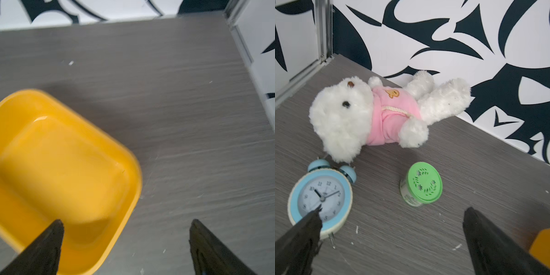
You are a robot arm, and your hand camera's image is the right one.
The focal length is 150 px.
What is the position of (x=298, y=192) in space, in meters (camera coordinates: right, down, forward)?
(-0.144, 0.066, 0.177)

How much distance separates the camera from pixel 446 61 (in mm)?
441

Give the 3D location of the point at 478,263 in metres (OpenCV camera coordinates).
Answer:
(0.031, 0.058, 0.082)

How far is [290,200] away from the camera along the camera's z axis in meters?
0.171

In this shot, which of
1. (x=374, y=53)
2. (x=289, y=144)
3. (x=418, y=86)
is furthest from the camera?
(x=374, y=53)

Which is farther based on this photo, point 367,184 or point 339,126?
point 367,184

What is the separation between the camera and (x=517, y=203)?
43.2 cm

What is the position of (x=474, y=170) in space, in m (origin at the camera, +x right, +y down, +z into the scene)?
(0.155, 0.079, 0.430)

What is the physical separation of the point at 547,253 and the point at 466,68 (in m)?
0.407

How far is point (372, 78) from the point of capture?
0.365m

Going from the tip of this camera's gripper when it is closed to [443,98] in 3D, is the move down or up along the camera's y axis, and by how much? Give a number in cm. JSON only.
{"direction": "up", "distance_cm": 12.1}

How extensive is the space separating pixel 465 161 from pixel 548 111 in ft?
0.950

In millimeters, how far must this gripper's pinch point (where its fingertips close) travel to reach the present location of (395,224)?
204

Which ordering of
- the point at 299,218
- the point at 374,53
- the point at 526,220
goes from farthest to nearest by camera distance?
the point at 374,53 > the point at 526,220 > the point at 299,218

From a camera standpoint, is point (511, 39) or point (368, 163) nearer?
point (368, 163)

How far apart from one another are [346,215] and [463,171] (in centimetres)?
30.5

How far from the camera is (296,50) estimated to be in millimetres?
359

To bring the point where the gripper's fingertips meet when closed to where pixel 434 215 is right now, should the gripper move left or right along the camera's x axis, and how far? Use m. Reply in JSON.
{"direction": "right", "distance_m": 0.055}

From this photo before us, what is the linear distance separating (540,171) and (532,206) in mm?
157

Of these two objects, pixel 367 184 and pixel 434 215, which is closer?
pixel 367 184

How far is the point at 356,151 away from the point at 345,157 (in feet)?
0.065

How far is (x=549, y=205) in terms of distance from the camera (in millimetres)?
478

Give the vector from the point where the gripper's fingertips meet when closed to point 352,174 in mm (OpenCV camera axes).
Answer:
(-86, 9, 148)

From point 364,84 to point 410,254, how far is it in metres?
0.280

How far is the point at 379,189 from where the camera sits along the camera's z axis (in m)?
0.293

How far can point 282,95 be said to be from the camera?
323 mm

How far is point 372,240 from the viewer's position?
24.7cm
